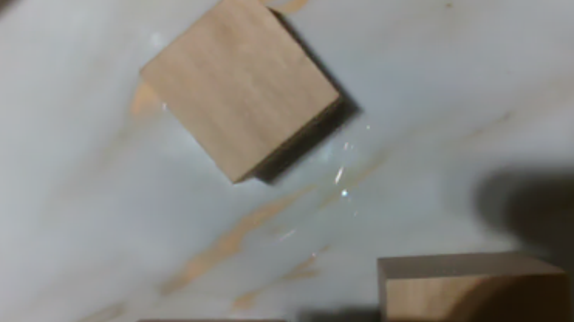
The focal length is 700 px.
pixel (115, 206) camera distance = 29.3 cm
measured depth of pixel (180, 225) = 29.1 cm
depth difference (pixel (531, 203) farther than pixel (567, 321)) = 5.8 cm
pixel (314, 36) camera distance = 28.5 cm
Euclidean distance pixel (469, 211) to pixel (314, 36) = 9.5 cm
